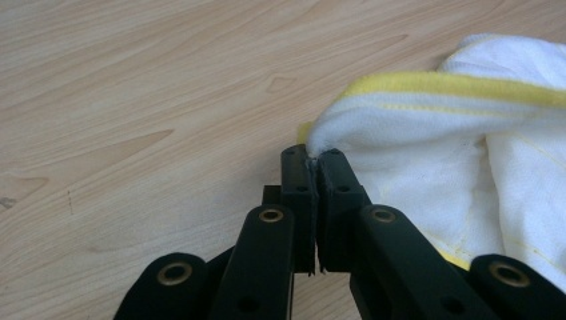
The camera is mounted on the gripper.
is the camera less than 50cm away from the surface at column 387, row 46
Write 1 for yes and 0 for no.
=> 1
How much distance separates the camera from the surface at column 123, row 47?
=> 21.1cm
Let me know the depth of the surface at column 443, row 198.
=> 12.5cm
Of the surface at column 72, row 132 and the surface at column 397, row 218, which one is farther from the camera?
=> the surface at column 72, row 132
Judge whether the surface at column 490, row 170 lies more than 9cm away from the camera. Write 1 for yes and 0 for no.
=> 1
